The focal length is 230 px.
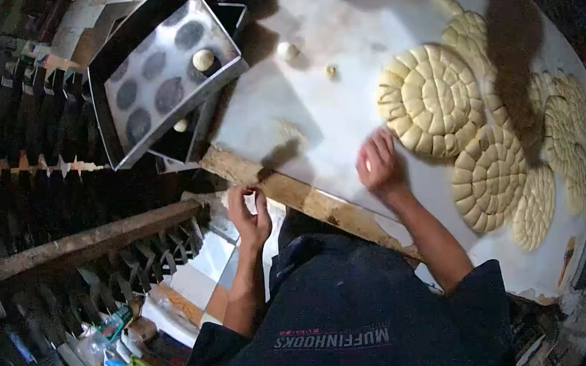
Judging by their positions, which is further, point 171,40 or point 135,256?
point 135,256

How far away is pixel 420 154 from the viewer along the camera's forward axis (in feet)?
1.486

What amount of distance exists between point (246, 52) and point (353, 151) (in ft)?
1.140

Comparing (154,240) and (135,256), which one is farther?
(154,240)

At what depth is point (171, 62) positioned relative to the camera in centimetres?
43.7

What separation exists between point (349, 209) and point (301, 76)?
1.036 feet

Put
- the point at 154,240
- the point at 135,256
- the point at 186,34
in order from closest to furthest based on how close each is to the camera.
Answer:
the point at 186,34
the point at 135,256
the point at 154,240

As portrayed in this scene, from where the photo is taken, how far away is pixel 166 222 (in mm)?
1196

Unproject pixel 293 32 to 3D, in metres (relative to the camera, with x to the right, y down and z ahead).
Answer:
(0.007, -0.360, 0.464)

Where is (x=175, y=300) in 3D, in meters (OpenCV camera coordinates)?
(-1.070, 1.100, 1.713)

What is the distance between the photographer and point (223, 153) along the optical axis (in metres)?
0.523

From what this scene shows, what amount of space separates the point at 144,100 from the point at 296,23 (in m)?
0.426

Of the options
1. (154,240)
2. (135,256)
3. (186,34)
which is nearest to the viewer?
(186,34)

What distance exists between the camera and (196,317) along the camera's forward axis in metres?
1.770

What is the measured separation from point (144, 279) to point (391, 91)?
1.418 meters

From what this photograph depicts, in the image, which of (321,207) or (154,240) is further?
(154,240)

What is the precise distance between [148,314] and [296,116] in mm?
2463

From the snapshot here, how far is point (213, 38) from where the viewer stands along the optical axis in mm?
426

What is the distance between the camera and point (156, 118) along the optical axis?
0.457m

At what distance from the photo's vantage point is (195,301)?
1.738 meters

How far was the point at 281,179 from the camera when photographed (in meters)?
0.511

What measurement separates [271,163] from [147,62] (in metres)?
0.430

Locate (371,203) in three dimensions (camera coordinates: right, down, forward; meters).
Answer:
(0.174, 0.046, 0.488)
